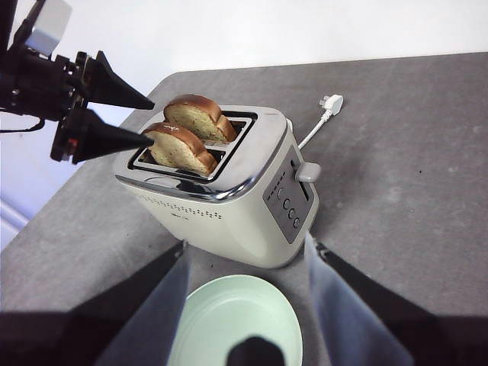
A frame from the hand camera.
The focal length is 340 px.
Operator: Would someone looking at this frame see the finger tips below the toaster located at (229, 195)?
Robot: Yes
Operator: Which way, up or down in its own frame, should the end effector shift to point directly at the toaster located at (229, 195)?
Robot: Down
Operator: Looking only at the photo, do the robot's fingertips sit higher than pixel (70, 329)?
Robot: Yes
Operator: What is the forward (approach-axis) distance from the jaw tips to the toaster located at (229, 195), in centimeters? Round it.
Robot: 23cm
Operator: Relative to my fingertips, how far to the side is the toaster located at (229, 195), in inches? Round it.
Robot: Left: 1in
